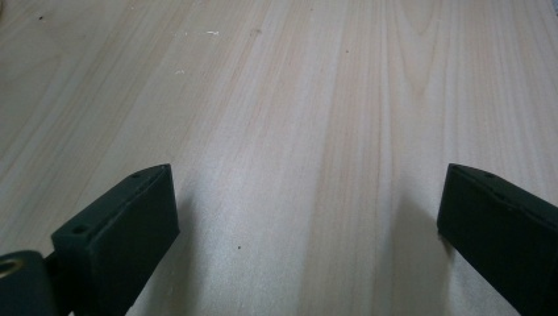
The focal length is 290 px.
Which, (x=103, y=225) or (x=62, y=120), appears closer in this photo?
(x=103, y=225)

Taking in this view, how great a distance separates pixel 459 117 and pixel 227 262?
0.357 feet

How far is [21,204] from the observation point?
10.1 centimetres

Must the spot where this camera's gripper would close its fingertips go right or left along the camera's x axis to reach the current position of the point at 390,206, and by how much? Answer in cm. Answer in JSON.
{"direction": "right", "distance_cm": 3.0}

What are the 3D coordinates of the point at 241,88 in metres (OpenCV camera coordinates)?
(-0.017, -0.030, 0.126)

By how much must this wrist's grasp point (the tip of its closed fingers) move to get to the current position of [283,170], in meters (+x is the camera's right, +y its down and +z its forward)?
(-0.008, -0.003, -0.006)

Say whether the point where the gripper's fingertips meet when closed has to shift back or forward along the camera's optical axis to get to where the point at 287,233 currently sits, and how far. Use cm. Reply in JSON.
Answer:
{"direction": "back", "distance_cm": 1.7}

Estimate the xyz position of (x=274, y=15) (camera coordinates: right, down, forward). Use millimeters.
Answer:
(-3, -75, 148)

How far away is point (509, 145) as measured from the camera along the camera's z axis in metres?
0.113

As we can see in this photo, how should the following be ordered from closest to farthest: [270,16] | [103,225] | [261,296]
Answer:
1. [103,225]
2. [261,296]
3. [270,16]

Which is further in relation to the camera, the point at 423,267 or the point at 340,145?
the point at 340,145

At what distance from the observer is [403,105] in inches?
4.79

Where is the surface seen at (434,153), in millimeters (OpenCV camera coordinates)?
(61, -2, 111)

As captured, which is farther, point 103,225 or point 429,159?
point 429,159

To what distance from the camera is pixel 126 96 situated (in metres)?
0.123

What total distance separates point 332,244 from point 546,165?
0.090 metres

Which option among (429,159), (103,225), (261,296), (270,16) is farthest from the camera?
(270,16)

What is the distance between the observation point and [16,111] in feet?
0.392

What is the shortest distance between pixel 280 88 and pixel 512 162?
0.316 ft

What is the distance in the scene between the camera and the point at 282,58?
0.134m

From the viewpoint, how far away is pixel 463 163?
109mm

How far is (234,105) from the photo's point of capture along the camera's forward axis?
12.1 cm

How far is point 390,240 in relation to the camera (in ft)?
0.314

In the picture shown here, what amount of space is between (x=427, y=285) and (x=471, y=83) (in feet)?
0.303

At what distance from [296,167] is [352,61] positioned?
0.062 m

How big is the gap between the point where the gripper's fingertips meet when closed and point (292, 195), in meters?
0.013

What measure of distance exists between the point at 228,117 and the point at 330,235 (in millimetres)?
62
